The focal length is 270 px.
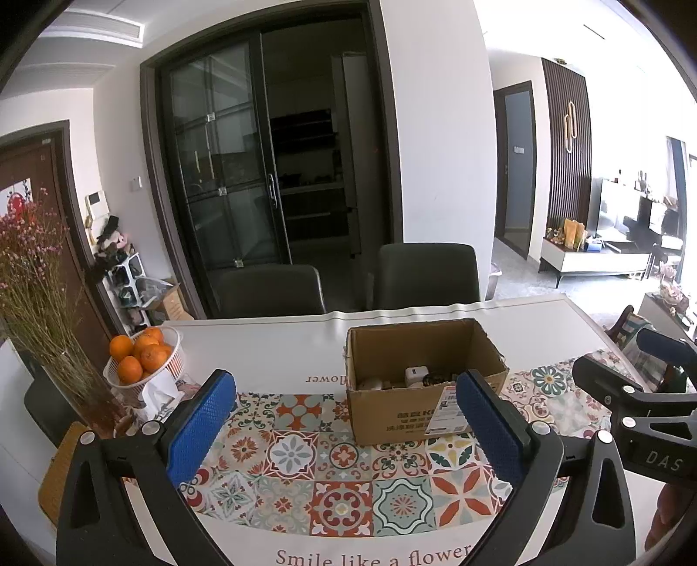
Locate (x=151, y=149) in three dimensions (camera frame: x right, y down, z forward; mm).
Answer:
(-1273, -959, 1214)

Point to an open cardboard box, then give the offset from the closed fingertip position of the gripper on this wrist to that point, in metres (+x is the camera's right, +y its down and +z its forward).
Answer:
(429, 414), offset (0.127, 0.143, 0.231)

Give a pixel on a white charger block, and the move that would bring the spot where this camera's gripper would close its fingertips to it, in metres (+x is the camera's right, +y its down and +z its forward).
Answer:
(415, 375), offset (0.133, 0.117, 0.351)

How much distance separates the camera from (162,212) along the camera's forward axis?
4.711 ft

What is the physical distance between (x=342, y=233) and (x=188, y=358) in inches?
119.99

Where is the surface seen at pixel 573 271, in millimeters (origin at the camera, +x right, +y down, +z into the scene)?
(2275, -246, 1942)

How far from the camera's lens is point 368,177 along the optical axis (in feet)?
5.092

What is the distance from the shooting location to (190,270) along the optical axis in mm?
1765

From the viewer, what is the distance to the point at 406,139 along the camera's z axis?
123.4 centimetres

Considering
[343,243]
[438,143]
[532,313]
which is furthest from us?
[343,243]

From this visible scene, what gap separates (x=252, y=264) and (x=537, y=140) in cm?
301.5

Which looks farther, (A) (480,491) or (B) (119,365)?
(B) (119,365)

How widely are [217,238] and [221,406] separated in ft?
6.053

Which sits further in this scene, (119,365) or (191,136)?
(191,136)

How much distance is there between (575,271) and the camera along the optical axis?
193.6 centimetres

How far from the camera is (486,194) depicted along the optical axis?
136.3 centimetres

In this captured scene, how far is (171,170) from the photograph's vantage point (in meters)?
1.382

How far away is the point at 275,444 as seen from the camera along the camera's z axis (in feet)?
1.404

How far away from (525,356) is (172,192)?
2.056 metres
